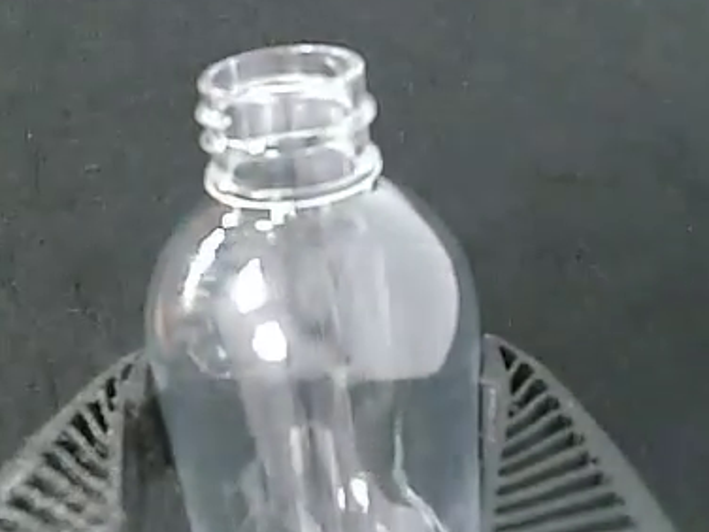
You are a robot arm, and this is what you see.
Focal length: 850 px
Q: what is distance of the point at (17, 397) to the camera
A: 0.247 m or so.
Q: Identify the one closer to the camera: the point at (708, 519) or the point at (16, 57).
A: The point at (708, 519) is closer.
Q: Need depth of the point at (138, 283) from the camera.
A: I'd estimate 0.261 m.
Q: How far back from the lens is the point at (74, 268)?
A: 0.265 m, roughly.
